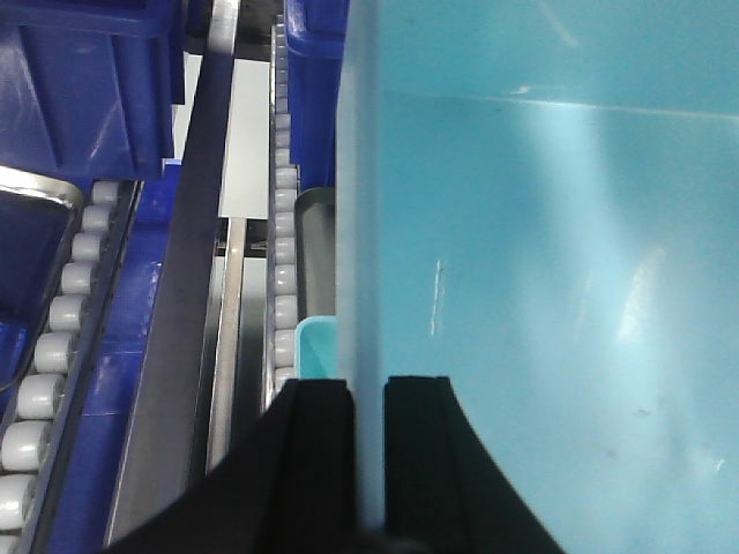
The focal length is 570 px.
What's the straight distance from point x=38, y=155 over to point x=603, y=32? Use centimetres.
Estimated: 48.7 cm.
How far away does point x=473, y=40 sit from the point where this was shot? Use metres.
0.233 m, roughly.
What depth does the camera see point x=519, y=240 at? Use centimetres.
About 23.0 cm.
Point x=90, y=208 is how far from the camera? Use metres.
That's 0.548 m.
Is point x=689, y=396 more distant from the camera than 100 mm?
yes
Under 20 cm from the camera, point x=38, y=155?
no
